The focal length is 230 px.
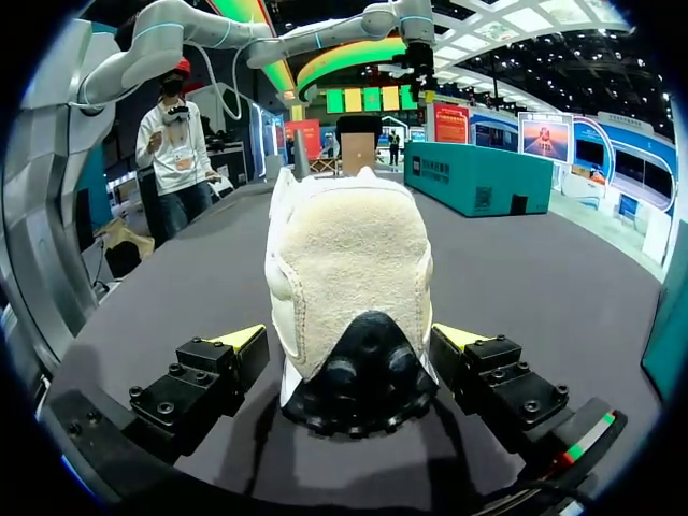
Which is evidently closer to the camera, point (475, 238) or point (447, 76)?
point (475, 238)

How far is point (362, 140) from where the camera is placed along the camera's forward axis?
4551mm

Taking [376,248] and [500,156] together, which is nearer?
[376,248]

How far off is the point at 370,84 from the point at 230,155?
18.544 ft

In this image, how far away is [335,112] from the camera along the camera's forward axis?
5.96 m

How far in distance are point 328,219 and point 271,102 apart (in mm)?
7534

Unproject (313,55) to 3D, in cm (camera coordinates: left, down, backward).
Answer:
(101.3, -552.1, -478.3)

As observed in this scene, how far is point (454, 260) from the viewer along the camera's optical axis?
10.24 inches

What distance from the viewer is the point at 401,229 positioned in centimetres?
7.1

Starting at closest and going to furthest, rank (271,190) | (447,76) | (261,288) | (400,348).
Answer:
(400,348) < (261,288) < (271,190) < (447,76)

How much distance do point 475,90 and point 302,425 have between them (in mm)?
8307

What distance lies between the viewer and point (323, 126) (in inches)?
238.21

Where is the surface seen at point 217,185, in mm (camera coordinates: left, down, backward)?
(1246, -589, -1864)

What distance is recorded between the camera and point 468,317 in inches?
6.72

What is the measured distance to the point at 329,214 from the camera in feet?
0.23

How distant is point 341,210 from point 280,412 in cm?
12.4

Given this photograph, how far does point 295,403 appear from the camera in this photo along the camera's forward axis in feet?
0.31

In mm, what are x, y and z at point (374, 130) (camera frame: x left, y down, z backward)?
(-597, -2676, -4735)

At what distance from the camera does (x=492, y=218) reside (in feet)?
1.27

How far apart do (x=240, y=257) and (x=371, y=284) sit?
27.5 cm

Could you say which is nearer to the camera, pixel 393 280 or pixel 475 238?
pixel 393 280

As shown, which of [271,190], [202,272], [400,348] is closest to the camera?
[400,348]

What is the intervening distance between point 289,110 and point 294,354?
7.72 metres
